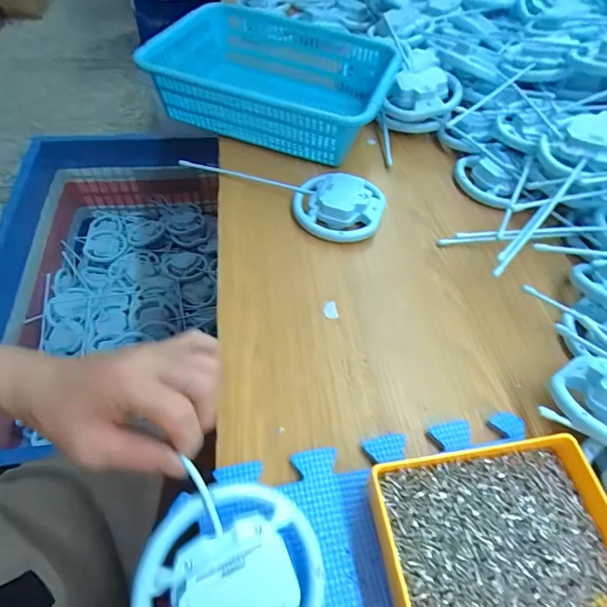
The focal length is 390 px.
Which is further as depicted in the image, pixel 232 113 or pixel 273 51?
pixel 273 51

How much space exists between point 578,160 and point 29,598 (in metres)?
0.62

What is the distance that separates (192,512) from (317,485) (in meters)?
0.09

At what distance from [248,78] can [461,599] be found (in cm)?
73.2

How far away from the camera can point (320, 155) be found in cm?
49.8

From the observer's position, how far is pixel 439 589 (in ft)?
0.72

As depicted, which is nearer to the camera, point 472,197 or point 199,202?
point 472,197

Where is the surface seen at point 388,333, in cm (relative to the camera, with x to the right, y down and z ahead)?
(8.1, 2.9, 37.1)

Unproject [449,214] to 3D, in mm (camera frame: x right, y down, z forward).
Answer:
(186, -113, 500)

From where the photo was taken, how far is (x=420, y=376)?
0.35m

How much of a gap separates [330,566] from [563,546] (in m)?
0.14

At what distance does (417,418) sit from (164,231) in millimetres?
926

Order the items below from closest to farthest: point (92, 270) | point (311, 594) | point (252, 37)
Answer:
point (311, 594) → point (252, 37) → point (92, 270)

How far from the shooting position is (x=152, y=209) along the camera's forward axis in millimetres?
1223

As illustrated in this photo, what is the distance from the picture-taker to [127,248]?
105.3 centimetres

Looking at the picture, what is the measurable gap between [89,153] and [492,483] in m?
1.24

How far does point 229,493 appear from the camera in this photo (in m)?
0.24

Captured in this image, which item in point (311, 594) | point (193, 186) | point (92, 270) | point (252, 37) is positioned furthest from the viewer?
point (193, 186)

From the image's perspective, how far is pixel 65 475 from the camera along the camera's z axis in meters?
0.38

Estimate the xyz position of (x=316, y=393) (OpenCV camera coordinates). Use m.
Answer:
(0.011, 0.074, 0.323)

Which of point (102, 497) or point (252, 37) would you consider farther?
point (252, 37)

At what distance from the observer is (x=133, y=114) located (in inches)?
75.49

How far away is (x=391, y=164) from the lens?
20.36 inches
